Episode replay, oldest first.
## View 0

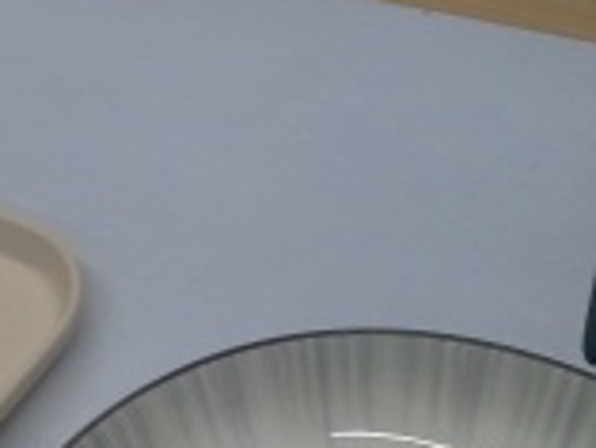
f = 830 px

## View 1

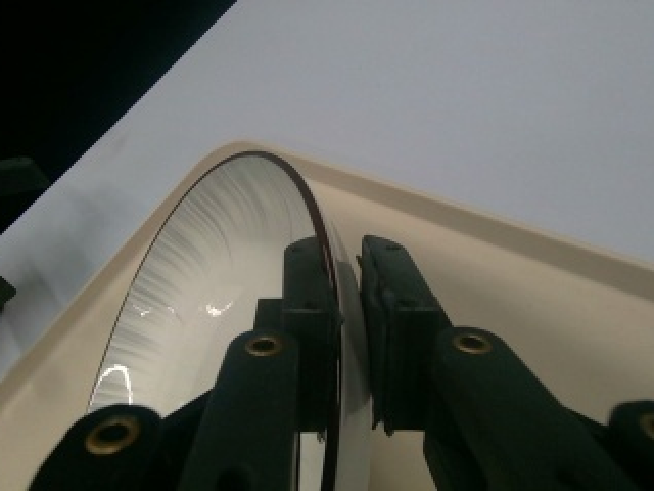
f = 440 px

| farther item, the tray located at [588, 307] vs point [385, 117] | point [385, 117] |
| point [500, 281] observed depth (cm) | 18.5 |
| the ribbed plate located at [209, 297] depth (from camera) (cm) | 18.1 |
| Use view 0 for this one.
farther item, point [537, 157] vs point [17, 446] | point [537, 157] |
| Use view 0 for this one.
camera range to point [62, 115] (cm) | 32.5 |
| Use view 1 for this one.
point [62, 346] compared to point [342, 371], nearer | point [342, 371] |
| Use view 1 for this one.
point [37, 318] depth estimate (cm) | 30.5 |
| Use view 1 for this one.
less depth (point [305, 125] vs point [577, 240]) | point [577, 240] |
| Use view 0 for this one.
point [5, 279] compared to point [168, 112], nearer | point [5, 279] |
